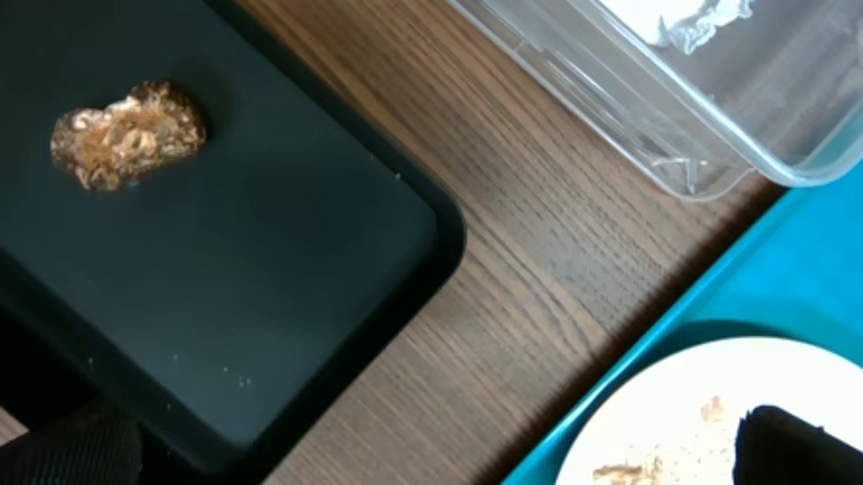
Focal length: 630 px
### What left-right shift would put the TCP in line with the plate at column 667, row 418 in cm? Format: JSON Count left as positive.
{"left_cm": -10.8}

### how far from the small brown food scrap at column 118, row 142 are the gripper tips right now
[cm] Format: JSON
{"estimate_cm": 22.7}

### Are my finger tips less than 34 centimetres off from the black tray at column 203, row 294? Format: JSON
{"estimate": true}

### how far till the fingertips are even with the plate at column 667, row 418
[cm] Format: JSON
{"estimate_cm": 15.2}

